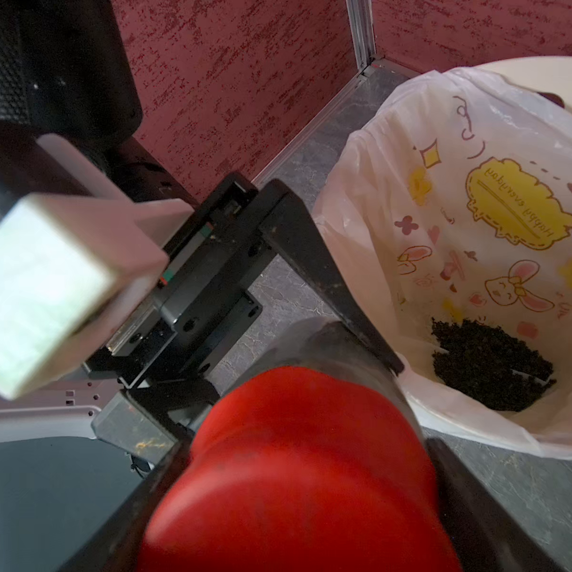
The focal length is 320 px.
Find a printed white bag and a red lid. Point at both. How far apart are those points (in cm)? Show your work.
Printed white bag: pixel (491, 215), depth ≈ 32.4 cm
Red lid: pixel (307, 485), depth ≈ 5.8 cm
Offset across the image ≈ 21.2 cm
Depth offset = 32.4 − 5.8 = 26.6 cm
Straight-line distance = √(offset across the image² + depth offset²) = √(21.2² + 26.6²) = 34.0 cm
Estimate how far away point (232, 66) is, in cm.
59.1
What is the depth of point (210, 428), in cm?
7.9
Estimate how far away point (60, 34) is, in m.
0.112
